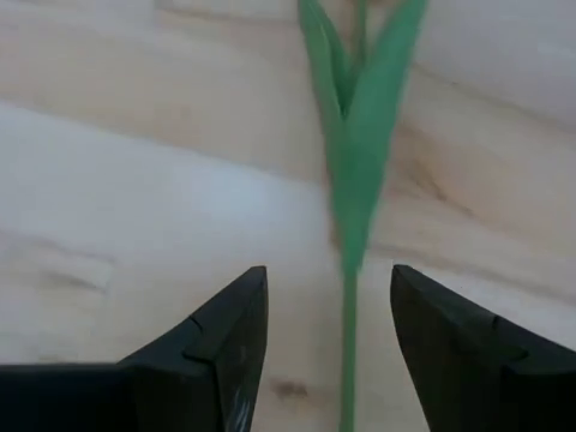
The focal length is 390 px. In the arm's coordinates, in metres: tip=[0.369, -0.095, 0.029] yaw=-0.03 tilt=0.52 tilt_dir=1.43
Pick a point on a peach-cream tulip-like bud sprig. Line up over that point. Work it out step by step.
Peach-cream tulip-like bud sprig: at (351, 180)
Spot straight below the gripper: (315, 282)
Error right in the picture ≈ 0.013 m
Error up in the picture ≈ 0.038 m
Picture right, in the arm's axes = (cos(yaw), sin(yaw)) = (cos(-0.03), sin(-0.03)) = (1.000, -0.030)
Picture up, in the arm's axes = (-sin(yaw), cos(yaw)) = (0.030, 1.000)
Move = error right * picture right + error up * picture up = 0.013 * (1.000, -0.030) + 0.038 * (0.030, 1.000) = (0.014, 0.038) m
Target = tip + move = (0.369, -0.095) + (0.014, 0.038) = (0.383, -0.057) m
Distance to move = sqrt(0.014^2 + 0.038^2) = 0.040 m
Lined up to begin with (within 0.02 m)? 0.040 >= 0.02, so no
